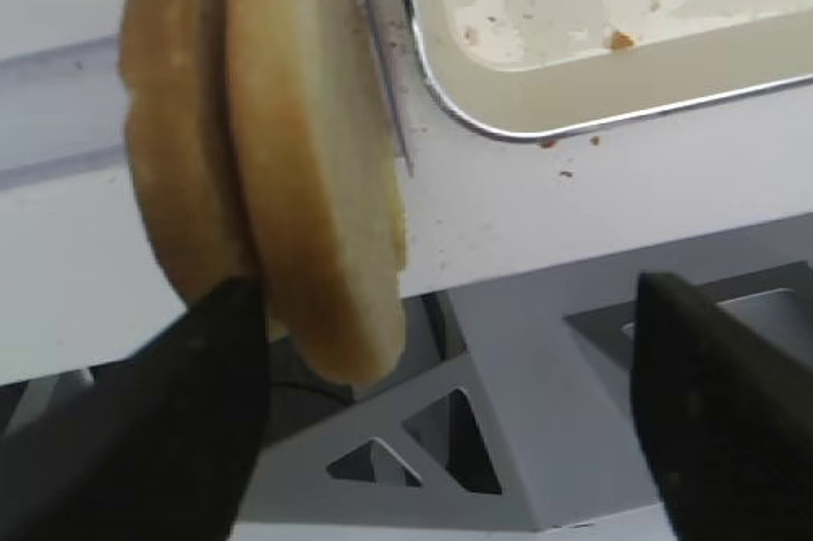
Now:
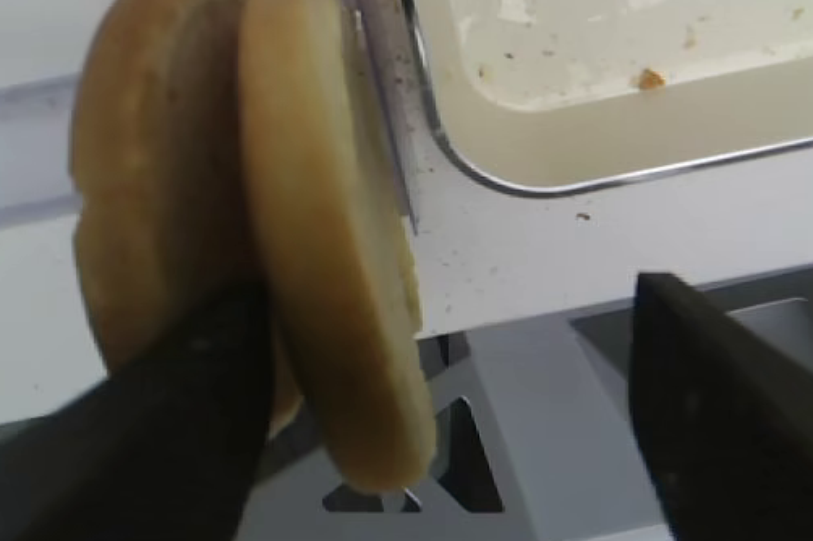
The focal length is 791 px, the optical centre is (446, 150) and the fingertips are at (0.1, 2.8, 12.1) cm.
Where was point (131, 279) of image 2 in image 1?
[178, 157]
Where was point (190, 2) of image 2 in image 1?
out of view
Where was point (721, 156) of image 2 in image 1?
[690, 102]
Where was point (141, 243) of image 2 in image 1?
[188, 130]
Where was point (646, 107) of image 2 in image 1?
[618, 64]
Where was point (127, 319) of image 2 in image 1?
[175, 197]
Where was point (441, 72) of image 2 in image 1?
[430, 34]
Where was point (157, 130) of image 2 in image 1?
[194, 41]
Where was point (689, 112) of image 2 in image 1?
[657, 68]
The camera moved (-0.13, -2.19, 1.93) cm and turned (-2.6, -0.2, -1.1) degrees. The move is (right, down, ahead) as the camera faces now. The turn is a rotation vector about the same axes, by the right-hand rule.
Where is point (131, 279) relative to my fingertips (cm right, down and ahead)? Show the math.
In image 1: (178, 157)
Lens distortion: small
Corrected for the turn = (178, 157) rotated by (2.6, 0.2, 1.1) degrees = (181, 116)
Shift in y = 116 − 279 = -163 px
Pixels from centre = 116 − 150 = -34 px
Depth = (focal length × move down − pixels from centre × move ahead) ÷ shift = (791 × (-2.19) − (-34) × 1.93) ÷ (-163) = (-1732.29 − (-65.62)) ÷ (-163) = -1666.67 ÷ (-163) = 10.2 cm
Right of the camera = (x − centre x) × depth ÷ focal length = (131 − 446) × 10.2 ÷ 791 = -4.1 cm
Down from the camera = (y − centre y) × depth ÷ focal length = (279 − 150) × 10.2 ÷ 791 = 1.7 cm
From the fingertips = (right, down, depth) − fingertips = (-4.1, 1.7, 10.2) − (0.1, 2.8, 12.1) = (-4.2, -1.1, -1.9) cm
Is that point where the fingertips would close? maybe
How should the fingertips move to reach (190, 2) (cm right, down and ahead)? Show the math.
In image 1: out of view, so can't triangulate
Depth ≈ 12.4 cm
Right of the camera = (x − centre x) × depth ÷ focal length = (190 − 446) × 12.4 ÷ 791 = -4.0 cm
Down from the camera = (y − centre y) × depth ÷ focal length = (2 − 150) × 12.4 ÷ 791 = -2.3 cm
From the fingertips = (right, down, depth) − fingertips = (-4.0, -2.3, 12.4) − (0.1, 2.8, 12.1) = (-4.1, -5.1, 0.3) cm
Is that point where the fingertips would close? no
